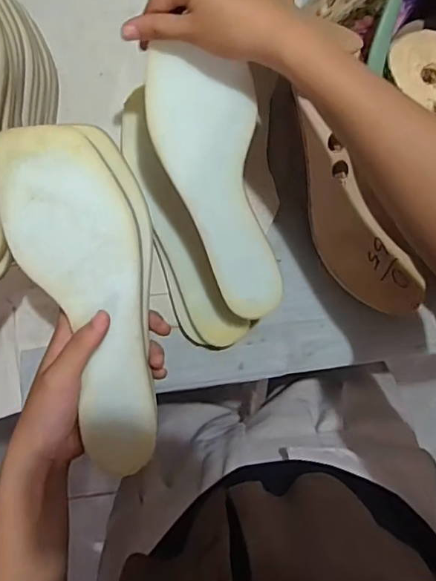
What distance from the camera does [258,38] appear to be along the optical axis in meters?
0.296

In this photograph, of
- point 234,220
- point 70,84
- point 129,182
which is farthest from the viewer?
point 70,84

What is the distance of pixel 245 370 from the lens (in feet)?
1.638

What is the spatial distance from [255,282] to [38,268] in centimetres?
16.2

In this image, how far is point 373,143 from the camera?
0.295m

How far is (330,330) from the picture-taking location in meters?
0.497

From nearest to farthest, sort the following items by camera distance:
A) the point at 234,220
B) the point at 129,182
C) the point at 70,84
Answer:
the point at 129,182, the point at 234,220, the point at 70,84

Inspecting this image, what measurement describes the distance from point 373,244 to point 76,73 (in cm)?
33.1

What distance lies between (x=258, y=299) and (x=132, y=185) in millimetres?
137

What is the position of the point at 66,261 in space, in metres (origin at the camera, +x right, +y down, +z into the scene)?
(-0.103, -0.024, 0.350)

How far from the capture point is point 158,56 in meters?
0.344

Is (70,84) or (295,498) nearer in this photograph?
(295,498)

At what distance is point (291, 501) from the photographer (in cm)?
37.2

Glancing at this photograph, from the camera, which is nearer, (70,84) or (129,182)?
(129,182)

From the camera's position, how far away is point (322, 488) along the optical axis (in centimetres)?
39.5

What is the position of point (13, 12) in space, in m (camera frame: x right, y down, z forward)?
(-0.164, -0.223, 0.367)

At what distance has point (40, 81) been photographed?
0.423 metres

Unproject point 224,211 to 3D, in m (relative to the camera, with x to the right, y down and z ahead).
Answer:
(0.005, -0.065, 0.385)

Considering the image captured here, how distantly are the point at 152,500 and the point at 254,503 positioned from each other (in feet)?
0.574

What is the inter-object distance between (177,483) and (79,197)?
0.965 feet

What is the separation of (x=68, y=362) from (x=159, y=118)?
18.2cm

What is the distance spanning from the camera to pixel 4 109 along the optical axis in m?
0.346

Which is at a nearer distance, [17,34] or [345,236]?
[17,34]
